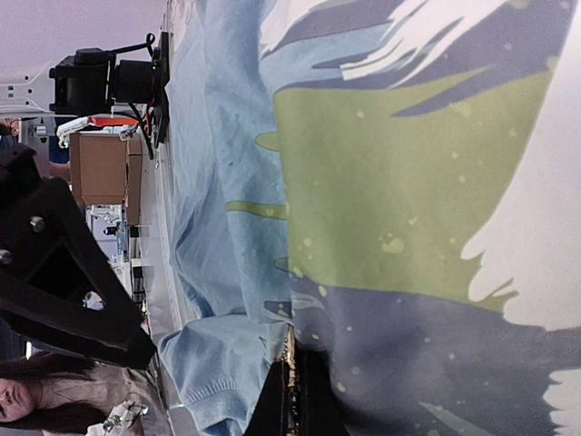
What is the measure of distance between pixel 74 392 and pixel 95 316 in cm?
106.2

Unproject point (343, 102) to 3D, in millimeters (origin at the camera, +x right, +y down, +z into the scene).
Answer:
(15, -28, 73)

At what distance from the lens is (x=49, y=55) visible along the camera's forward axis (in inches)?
19.25

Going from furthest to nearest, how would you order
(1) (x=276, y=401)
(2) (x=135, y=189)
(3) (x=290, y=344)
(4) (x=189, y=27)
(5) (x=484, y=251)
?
(2) (x=135, y=189) → (4) (x=189, y=27) → (3) (x=290, y=344) → (1) (x=276, y=401) → (5) (x=484, y=251)

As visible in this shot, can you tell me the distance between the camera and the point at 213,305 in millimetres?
186

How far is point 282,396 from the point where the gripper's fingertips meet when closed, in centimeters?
2.3

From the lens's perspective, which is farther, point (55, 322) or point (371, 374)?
point (55, 322)

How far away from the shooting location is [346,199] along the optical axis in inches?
2.90

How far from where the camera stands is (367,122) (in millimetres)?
69

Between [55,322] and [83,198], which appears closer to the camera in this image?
[55,322]

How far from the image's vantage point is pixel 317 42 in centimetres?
8.2

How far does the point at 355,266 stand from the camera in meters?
0.07

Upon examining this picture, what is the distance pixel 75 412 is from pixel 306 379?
3.676 ft

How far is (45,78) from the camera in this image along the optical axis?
11.07 inches

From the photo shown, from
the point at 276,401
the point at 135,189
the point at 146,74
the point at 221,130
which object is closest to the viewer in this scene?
the point at 276,401

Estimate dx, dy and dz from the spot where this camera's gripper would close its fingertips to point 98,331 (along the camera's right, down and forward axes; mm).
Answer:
(-69, -10, 2)

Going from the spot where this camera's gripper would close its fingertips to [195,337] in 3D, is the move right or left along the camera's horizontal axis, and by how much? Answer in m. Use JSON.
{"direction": "left", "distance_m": 0.052}

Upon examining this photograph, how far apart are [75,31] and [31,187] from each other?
583 mm

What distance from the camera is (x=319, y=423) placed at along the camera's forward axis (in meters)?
0.06

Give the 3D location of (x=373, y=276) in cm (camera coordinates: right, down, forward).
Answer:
(2.0, 1.4, 6.9)

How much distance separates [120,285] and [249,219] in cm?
5.8

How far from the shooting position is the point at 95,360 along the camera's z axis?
119mm

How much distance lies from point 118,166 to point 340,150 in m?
0.82

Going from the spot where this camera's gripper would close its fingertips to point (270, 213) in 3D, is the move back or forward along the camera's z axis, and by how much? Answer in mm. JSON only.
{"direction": "forward", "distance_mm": 18}

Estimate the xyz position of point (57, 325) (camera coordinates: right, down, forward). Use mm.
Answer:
(-83, 40, 89)

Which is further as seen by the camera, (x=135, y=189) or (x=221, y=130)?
(x=135, y=189)
